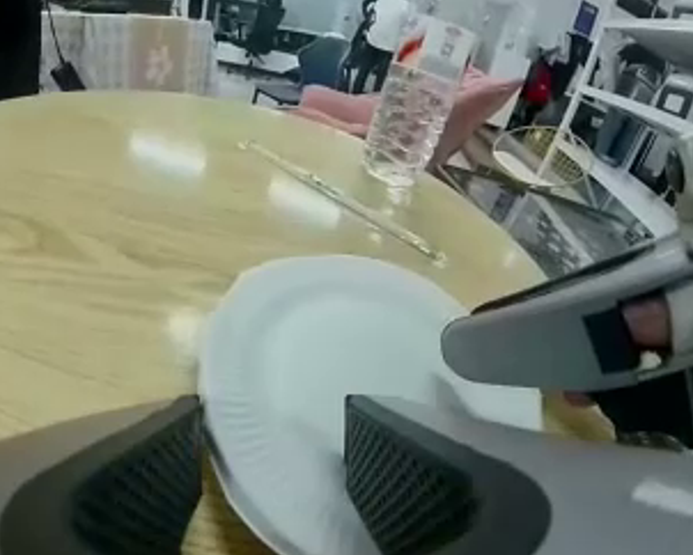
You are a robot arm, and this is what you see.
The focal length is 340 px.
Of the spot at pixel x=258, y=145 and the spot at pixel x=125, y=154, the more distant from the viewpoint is the spot at pixel x=258, y=145.
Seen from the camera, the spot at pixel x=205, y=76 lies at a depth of 163.2 cm.
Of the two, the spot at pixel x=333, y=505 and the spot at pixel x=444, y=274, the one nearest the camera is the spot at pixel x=333, y=505.
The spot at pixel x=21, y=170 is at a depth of 17.8 cm.
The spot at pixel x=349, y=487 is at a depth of 10.3 cm.
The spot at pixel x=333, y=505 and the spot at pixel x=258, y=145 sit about 31.6 cm from each other.
